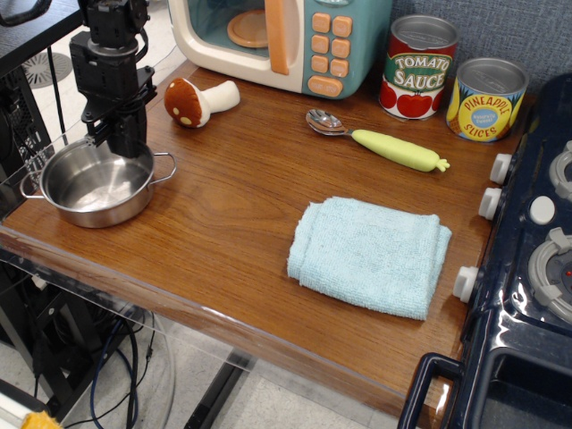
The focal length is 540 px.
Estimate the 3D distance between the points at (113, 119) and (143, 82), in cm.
4.6
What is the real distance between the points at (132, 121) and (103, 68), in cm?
5.4
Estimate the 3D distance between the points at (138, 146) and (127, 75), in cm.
8.2
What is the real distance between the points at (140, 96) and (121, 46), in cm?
6.8
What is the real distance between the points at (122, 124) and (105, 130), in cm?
1.6
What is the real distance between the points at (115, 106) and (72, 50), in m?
0.06
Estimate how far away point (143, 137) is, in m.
0.52
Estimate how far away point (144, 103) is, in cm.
50.0
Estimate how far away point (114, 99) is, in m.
0.47
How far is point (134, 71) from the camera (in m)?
0.47
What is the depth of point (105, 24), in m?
0.43
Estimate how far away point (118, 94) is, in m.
0.47
